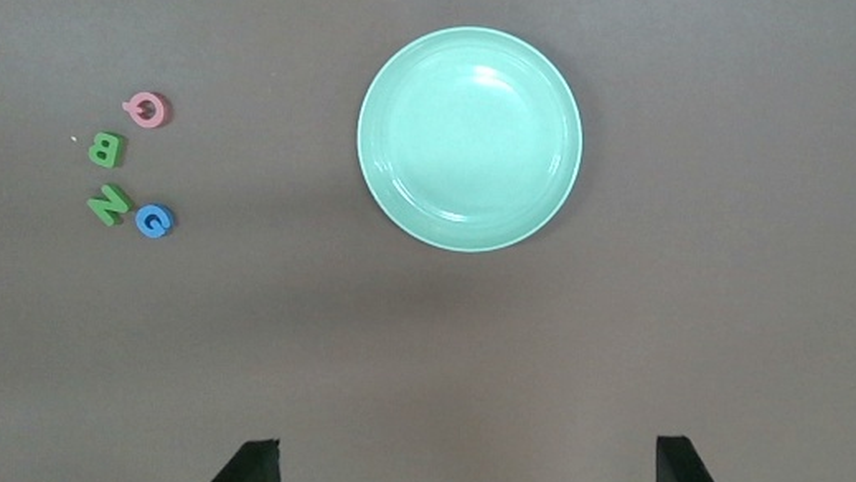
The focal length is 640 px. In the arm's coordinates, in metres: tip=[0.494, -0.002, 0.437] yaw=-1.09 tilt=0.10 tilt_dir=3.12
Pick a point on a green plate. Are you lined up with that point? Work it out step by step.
Green plate: at (470, 136)
Spot straight below the gripper: (515, 186)
Offset right in the picture ≈ -0.040 m
Offset up in the picture ≈ 0.047 m
Picture right, in the arm's axes = (cos(yaw), sin(yaw)) = (cos(-1.09), sin(-1.09)) = (0.462, -0.887)
Picture up, in the arm's axes = (-sin(yaw), cos(yaw)) = (0.887, 0.462)
Move = offset right × picture right + offset up × picture up = -0.040 × (0.462, -0.887) + 0.047 × (0.887, 0.462) = (0.023, 0.057) m
New position = tip + move = (0.494, -0.002) + (0.023, 0.057) = (0.517, 0.055) m
Distance to move = √(0.023² + 0.057²) = 0.061 m
Lined up (within 0.02 m)? 0.061 ≥ 0.02, so no
